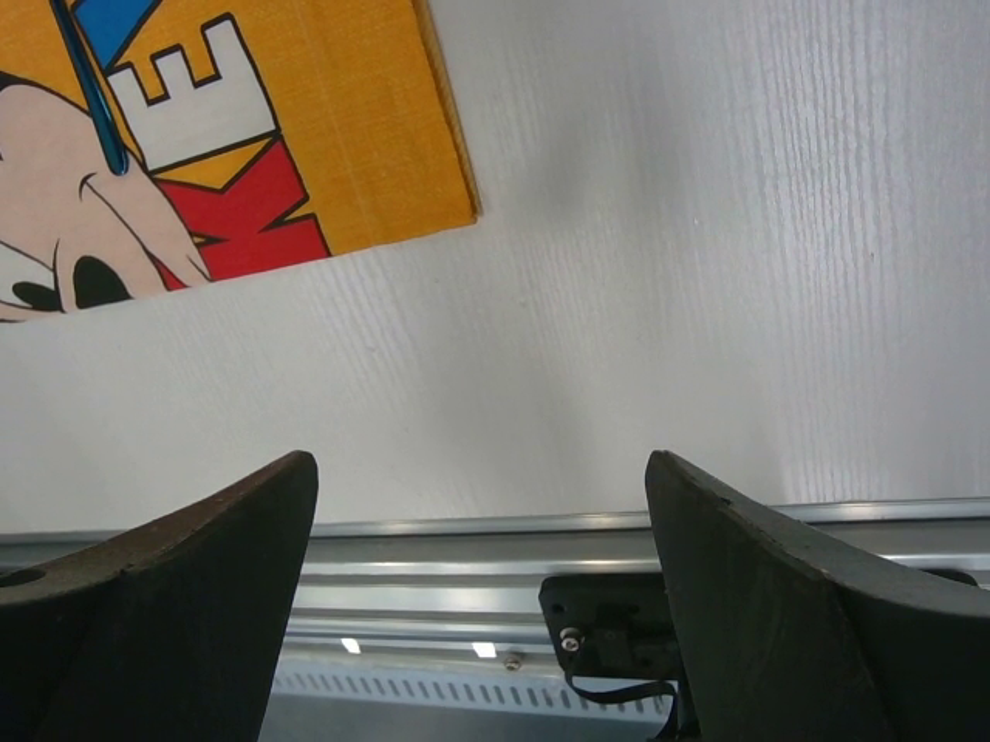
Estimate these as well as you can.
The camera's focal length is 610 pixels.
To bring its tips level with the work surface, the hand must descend 4.5 in.
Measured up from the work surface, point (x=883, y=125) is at 0.0 in.
